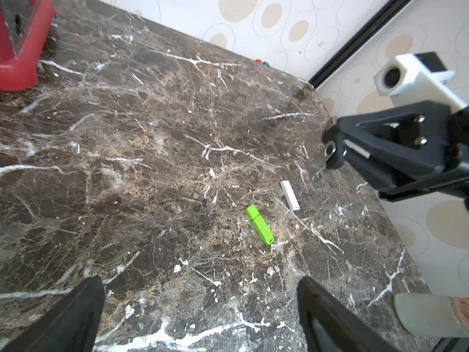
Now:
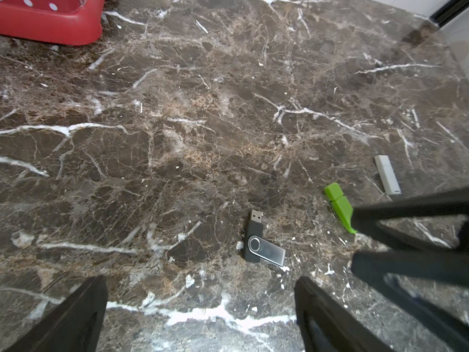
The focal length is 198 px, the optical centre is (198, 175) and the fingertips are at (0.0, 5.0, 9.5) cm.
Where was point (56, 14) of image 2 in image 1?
out of view
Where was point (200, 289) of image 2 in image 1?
[140, 317]
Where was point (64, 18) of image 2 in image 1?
out of view
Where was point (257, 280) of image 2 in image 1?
[193, 298]
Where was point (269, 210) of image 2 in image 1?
[201, 233]
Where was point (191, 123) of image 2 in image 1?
[129, 161]
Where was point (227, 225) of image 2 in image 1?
[165, 252]
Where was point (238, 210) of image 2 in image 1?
[175, 236]
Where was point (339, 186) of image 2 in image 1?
[255, 207]
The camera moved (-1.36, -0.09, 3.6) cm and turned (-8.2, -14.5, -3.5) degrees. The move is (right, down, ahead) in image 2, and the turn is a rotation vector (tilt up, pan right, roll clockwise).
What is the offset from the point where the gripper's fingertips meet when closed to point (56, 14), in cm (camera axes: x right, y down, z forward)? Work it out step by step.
Match in image 1: out of view, so can't triangulate
Depth ~ 19.6 cm
Right of the camera ~ -14.1 cm
Down from the camera ~ -15.0 cm
Offset = (right, down, depth) - fingertips = (-14.1, -15.0, 19.6) - (0.0, 5.0, 9.5) = (-14.1, -20.0, 10.1) cm
Between the fingers? no
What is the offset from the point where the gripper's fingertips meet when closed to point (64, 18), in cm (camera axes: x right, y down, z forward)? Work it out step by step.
Match in image 1: out of view, so can't triangulate
Depth ~ 20.0 cm
Right of the camera ~ -13.6 cm
Down from the camera ~ -14.9 cm
Offset = (right, down, depth) - fingertips = (-13.6, -14.9, 20.0) - (0.0, 5.0, 9.5) = (-13.6, -19.9, 10.5) cm
Between the fingers? no
